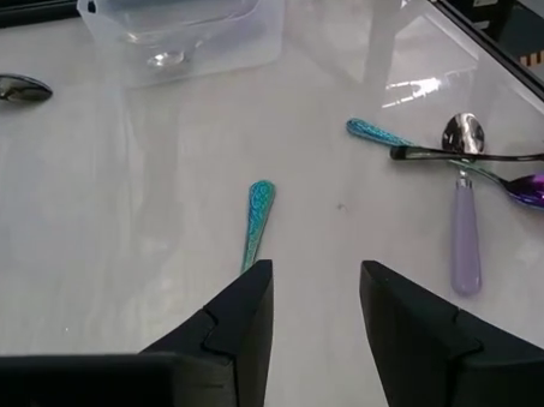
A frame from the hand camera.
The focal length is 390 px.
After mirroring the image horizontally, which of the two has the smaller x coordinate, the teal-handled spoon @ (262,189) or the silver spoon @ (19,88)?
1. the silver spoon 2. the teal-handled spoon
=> 2. the teal-handled spoon
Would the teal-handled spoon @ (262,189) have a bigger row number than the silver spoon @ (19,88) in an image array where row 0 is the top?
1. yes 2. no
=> 1. yes
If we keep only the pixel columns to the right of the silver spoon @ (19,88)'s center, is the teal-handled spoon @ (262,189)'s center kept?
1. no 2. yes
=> 2. yes
